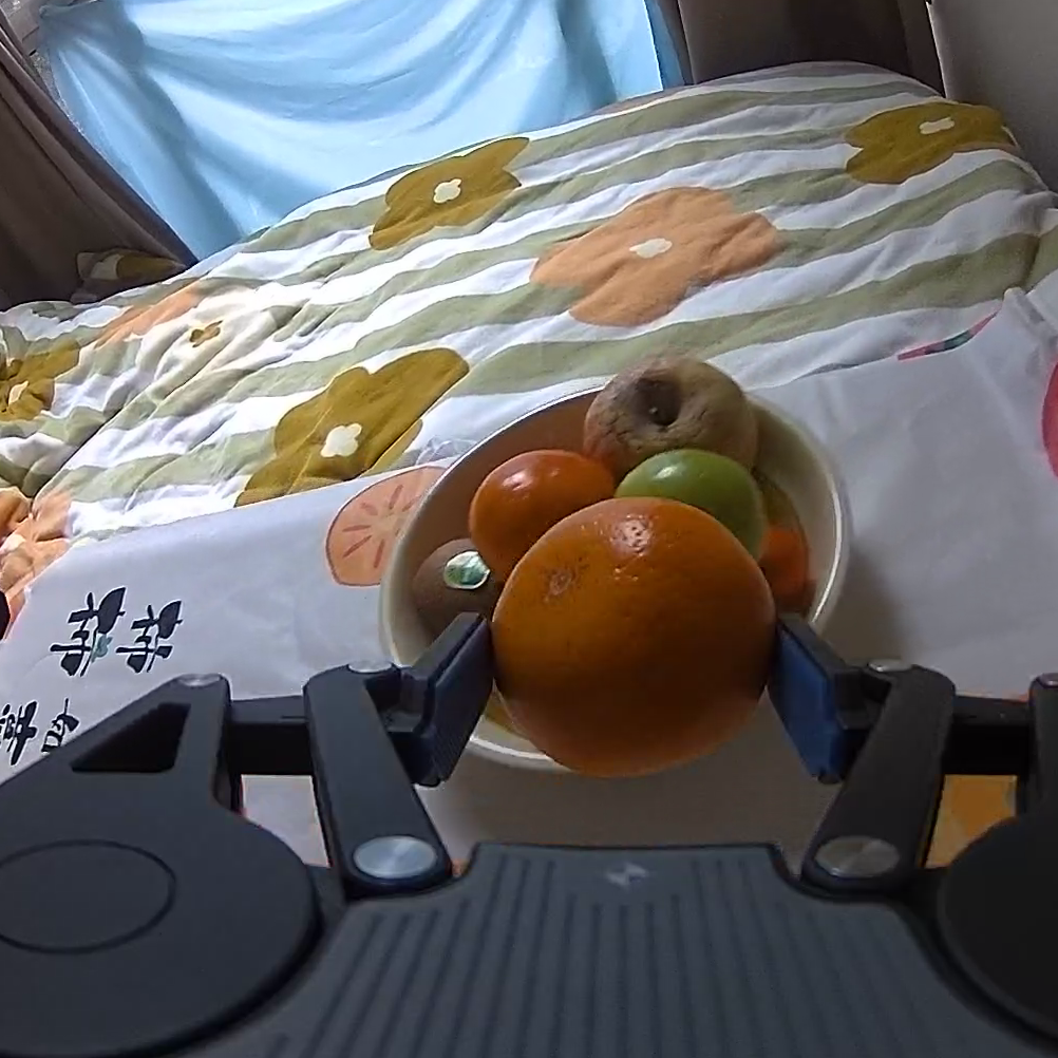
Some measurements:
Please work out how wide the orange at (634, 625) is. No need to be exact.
5 centimetres

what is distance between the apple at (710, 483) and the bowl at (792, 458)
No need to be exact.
9 centimetres

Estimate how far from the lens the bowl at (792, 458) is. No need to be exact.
33 centimetres

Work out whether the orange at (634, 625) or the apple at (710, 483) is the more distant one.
the apple

